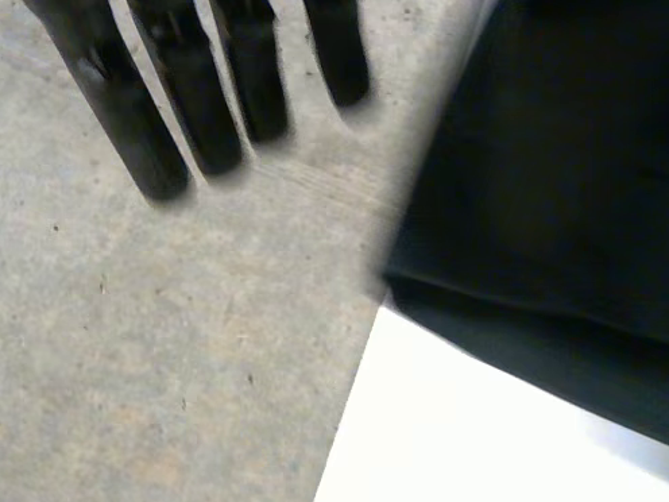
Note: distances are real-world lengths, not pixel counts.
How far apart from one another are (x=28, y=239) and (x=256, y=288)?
21.1cm

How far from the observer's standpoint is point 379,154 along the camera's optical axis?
55.7 cm

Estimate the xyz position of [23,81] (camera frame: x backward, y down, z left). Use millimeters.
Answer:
(-476, -156, 287)

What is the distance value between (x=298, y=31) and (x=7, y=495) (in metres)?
0.51

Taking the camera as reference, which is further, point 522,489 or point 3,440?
point 3,440

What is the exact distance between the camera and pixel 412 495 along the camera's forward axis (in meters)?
0.35

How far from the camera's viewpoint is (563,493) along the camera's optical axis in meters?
0.23

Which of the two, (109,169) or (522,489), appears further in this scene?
(109,169)

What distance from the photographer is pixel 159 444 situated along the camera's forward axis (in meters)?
0.49

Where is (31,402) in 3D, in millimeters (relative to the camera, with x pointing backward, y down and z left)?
(-469, 135, 270)

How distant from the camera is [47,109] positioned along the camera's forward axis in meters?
0.48

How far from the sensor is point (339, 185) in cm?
54.6

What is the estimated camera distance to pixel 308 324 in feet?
1.75

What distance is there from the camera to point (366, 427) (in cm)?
46.7

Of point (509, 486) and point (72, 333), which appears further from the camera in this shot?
point (72, 333)

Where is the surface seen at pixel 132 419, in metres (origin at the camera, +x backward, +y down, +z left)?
(-0.489, 0.155, 0.186)

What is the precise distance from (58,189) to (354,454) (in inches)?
14.15

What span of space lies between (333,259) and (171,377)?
19.2 centimetres

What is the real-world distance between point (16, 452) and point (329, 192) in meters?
0.37

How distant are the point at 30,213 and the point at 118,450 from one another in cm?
23.0

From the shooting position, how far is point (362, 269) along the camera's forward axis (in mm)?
548
